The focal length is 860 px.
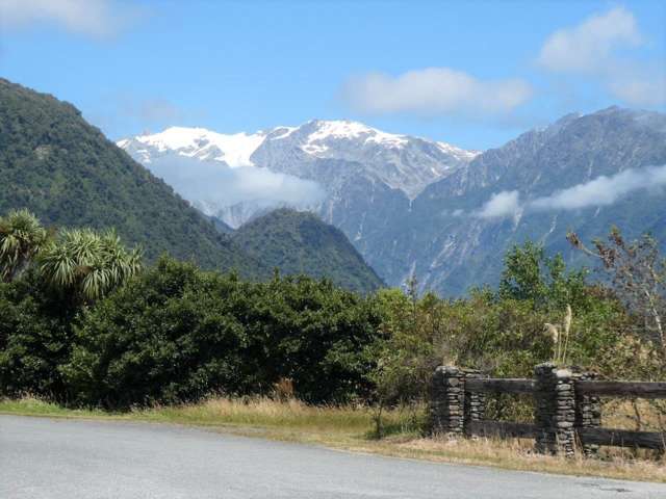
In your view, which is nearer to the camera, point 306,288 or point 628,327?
point 628,327

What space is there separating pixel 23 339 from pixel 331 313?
44.0 ft

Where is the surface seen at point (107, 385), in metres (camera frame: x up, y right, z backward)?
(-5.02, -8.33, -31.66)

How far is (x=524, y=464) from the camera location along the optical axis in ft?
52.8

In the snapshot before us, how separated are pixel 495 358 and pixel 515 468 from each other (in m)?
6.62

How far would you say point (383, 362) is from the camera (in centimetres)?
2355

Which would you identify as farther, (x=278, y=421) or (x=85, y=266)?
(x=85, y=266)

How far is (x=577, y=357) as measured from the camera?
20.6 m

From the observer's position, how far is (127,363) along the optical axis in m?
30.8

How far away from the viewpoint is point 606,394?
16672mm

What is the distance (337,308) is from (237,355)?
160 inches

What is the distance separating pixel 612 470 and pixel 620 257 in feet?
20.7

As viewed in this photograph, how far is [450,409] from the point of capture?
20484mm

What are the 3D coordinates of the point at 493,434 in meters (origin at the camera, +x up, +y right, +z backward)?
(-4.22, 3.67, -19.56)

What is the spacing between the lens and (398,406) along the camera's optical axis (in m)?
24.5

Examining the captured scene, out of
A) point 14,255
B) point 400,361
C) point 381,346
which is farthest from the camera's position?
point 14,255

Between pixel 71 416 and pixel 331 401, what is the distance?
346 inches

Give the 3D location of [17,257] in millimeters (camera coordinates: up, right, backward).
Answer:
(-347, -14059, -38125)

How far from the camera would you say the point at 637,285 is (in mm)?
19594

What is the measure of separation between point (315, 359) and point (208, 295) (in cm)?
499

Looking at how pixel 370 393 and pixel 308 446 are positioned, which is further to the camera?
pixel 370 393

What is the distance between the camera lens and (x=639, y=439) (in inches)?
635

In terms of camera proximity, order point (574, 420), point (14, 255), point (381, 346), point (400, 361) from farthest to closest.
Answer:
point (14, 255), point (381, 346), point (400, 361), point (574, 420)
